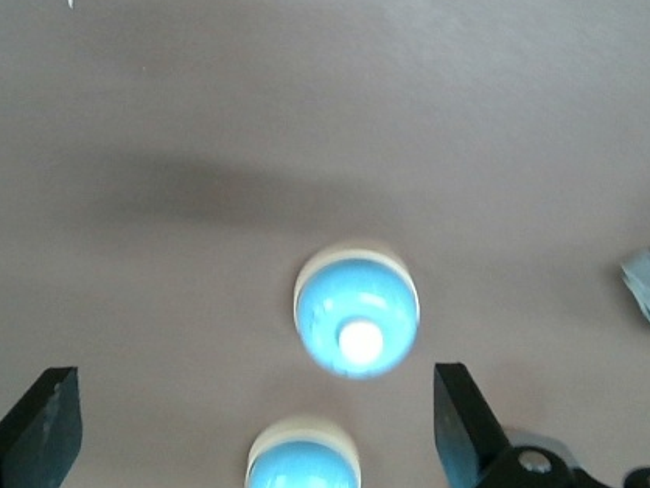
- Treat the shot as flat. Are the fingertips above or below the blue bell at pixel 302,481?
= above
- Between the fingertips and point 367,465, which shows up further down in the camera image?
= point 367,465
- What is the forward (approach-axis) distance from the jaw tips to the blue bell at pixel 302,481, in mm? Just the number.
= 128
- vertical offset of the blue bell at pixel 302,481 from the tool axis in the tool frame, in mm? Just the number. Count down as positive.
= 122
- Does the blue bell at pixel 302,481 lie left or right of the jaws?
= right
